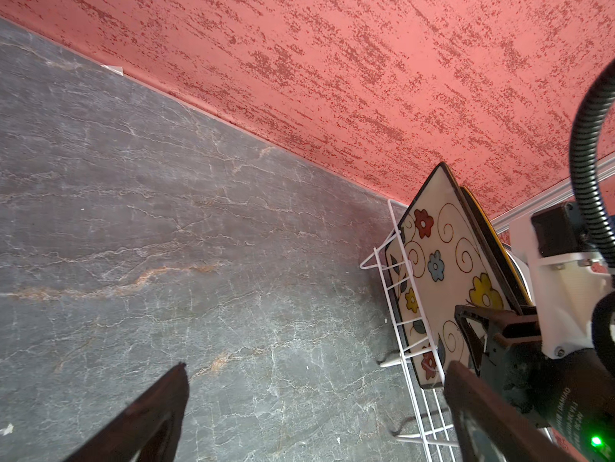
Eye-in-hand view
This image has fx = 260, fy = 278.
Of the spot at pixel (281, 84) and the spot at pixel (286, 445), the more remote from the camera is the spot at pixel (281, 84).
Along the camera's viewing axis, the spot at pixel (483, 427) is 7.2 centimeters out.
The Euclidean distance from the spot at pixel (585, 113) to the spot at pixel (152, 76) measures 50.0 centimeters.
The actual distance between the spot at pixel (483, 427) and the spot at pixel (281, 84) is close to 45.7 centimeters.
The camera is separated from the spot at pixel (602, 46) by 38.6 centimeters.
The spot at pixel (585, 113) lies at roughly 10.1 centimeters from the camera.
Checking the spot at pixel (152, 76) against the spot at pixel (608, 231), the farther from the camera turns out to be the spot at pixel (152, 76).
